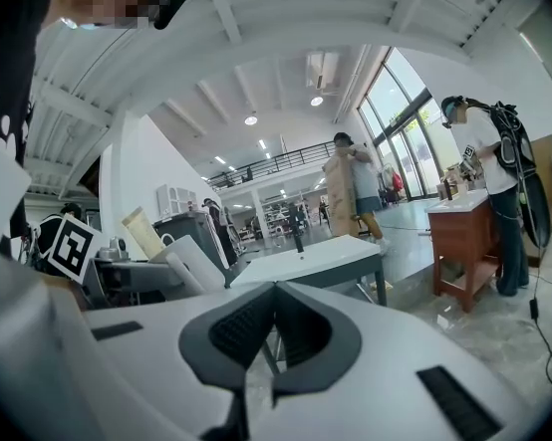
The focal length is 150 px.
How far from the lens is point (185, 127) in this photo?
547.7 centimetres

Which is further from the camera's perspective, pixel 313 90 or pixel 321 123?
pixel 321 123

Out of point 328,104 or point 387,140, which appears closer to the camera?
point 387,140

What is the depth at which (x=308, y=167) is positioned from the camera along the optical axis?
6.418 metres

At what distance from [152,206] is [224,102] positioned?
547.7 centimetres

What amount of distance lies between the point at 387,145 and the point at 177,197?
6714 mm

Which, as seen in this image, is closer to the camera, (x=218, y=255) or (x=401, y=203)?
(x=218, y=255)

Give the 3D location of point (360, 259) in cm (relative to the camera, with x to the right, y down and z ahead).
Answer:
(36.7, 17.4, 60.1)

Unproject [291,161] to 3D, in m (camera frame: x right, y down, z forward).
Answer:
(0.732, -2.799, 6.801)

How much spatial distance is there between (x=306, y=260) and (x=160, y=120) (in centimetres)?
750.0

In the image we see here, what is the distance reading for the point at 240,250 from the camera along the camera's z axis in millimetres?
4307

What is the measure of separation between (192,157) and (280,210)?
17.253 feet

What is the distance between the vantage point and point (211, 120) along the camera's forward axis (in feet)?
18.968

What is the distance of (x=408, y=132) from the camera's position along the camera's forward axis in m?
3.272

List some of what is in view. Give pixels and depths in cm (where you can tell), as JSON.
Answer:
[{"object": "sink", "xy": [311, 261], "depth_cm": 71.3}, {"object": "wooden vanity", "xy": [469, 240]}]

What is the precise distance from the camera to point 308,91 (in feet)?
16.010

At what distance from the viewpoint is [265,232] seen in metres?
6.689

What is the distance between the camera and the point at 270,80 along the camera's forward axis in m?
4.400
